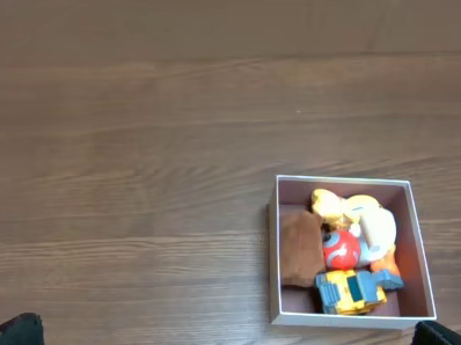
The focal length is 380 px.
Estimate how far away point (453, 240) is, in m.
0.594
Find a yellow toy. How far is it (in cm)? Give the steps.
Position in the image: (350, 291)
Opposite edges: (320, 294), (382, 290)
Apparent size = √((382 - 320)² + (294 - 290)²) = 62 px
Actual size ≈ 8.0 cm
Depth = focal length × actual size / apparent size = 380 × 8.0 / 62 = 49.0 cm
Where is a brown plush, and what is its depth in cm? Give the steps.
Position in the image: (301, 250)
Opposite edges: (302, 211), (302, 286)
Apparent size = 286 - 211 = 75 px
Actual size ≈ 10.1 cm
Depth = focal length × actual size / apparent size = 380 × 10.1 / 75 = 51.2 cm
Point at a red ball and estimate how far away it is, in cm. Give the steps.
Position in the image: (342, 250)
Opposite edges: (342, 230), (342, 269)
Apparent size = 269 - 230 = 39 px
Actual size ≈ 5.2 cm
Depth = focal length × actual size / apparent size = 380 × 5.2 / 39 = 50.7 cm
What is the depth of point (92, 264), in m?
0.556
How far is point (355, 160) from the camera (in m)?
0.650
